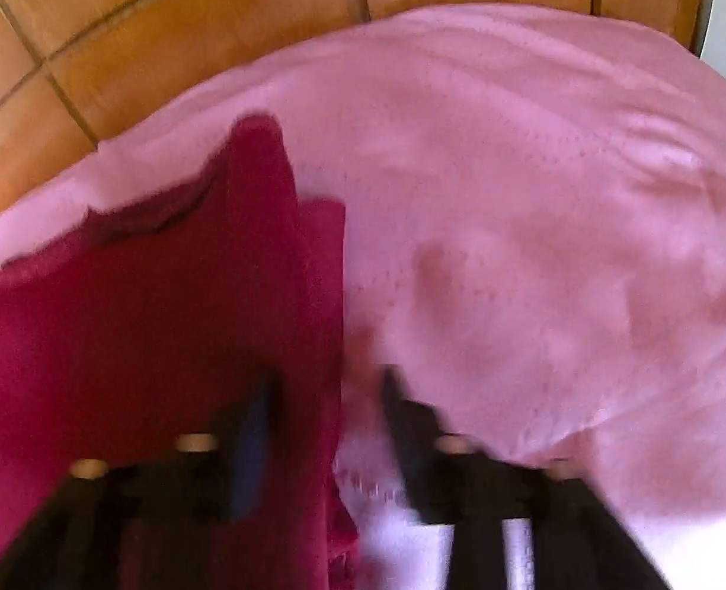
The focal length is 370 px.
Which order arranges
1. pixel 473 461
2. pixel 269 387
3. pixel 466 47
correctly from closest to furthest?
pixel 473 461 → pixel 269 387 → pixel 466 47

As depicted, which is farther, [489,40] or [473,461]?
[489,40]

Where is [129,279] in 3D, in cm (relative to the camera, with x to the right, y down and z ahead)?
(-12.4, -0.8, 16.7)

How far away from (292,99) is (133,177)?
0.509 ft

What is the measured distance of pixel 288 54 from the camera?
325mm

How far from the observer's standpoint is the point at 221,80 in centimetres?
32.6

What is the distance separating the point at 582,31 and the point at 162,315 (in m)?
0.49

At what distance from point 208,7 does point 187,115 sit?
155 millimetres

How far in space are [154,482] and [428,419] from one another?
0.233ft

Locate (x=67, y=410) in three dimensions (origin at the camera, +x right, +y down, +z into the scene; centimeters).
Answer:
(-14.5, 6.0, 13.3)

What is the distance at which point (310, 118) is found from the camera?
0.811 feet

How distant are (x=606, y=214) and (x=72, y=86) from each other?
573 millimetres

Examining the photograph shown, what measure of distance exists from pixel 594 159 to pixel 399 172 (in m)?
0.13

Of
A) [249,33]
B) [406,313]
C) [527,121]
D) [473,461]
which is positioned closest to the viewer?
[473,461]

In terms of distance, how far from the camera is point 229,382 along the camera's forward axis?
127 millimetres

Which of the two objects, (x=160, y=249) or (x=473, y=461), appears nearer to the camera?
(x=473, y=461)

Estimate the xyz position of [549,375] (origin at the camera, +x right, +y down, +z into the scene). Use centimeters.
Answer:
(7.6, 3.2, 13.3)

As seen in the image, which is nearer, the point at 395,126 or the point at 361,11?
the point at 395,126

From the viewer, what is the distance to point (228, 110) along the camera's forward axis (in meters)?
0.28

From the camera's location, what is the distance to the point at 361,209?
19.5cm

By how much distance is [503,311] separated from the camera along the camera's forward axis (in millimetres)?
152

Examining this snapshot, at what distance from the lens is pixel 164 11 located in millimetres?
281

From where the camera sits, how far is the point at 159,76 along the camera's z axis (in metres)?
0.35
